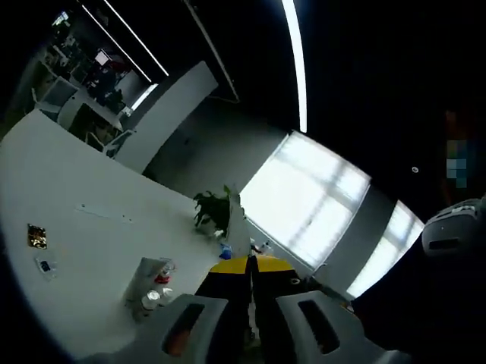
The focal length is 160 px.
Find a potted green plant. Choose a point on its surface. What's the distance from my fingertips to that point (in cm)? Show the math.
Where the fingertips would meet: pixel (242, 244), depth: about 12.4 cm
Potted green plant: pixel (211, 218), depth: about 103.4 cm
Forward = object depth - fingertip depth = 103.4 - 12.4 = 91.0 cm
Right of the fingertips: about -22.7 cm
Down from the fingertips: about 18.8 cm
Distance = sqrt(forward^2 + right^2 + down^2) = sqrt(91.0^2 + (-22.7)^2 + 18.8^2) = 95.7 cm
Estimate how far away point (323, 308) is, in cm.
4.4
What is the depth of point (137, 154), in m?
2.50
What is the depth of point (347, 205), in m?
2.21
